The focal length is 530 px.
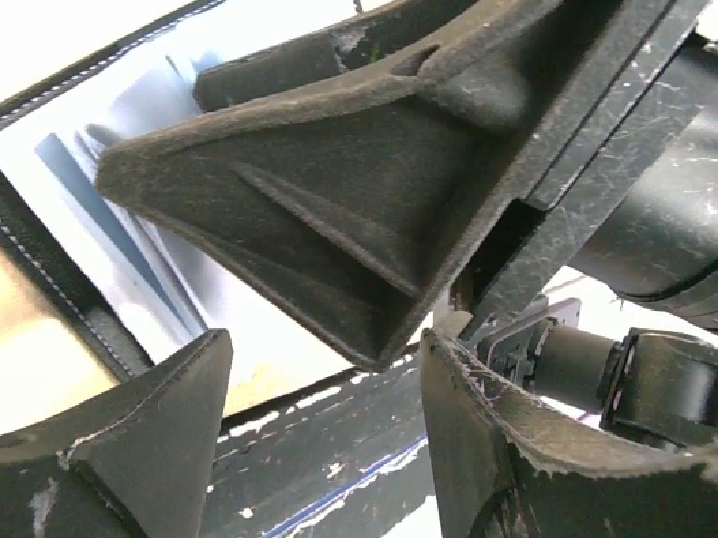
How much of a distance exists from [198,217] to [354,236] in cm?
3.8

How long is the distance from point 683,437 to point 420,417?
168 mm

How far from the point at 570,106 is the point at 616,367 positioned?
1.223 ft

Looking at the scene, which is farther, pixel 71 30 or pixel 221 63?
pixel 221 63

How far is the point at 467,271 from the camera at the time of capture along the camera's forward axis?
0.12 m

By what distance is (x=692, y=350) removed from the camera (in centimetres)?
35.7

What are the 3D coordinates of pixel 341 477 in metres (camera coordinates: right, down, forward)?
(-0.009, 0.110, 0.282)

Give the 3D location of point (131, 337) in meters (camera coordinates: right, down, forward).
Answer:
(-0.075, 0.022, 0.175)

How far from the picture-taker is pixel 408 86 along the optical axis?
0.09m

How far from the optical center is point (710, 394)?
34.4 cm

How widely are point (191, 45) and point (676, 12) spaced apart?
0.14 meters

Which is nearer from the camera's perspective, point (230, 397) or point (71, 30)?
point (71, 30)

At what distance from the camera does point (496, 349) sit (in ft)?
1.27

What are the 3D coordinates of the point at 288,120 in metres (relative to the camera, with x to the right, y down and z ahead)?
(-0.014, -0.029, 0.102)

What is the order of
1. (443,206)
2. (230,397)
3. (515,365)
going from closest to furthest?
(443,206) < (230,397) < (515,365)

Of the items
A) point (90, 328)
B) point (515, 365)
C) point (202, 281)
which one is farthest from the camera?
point (515, 365)

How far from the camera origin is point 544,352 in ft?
1.41

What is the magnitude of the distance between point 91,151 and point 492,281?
0.12 meters

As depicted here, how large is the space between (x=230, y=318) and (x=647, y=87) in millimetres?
162

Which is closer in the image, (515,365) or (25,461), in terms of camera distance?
(25,461)

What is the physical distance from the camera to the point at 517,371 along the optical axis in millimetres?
418

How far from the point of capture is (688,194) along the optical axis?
0.366 ft

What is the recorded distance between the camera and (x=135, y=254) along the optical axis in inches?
6.65
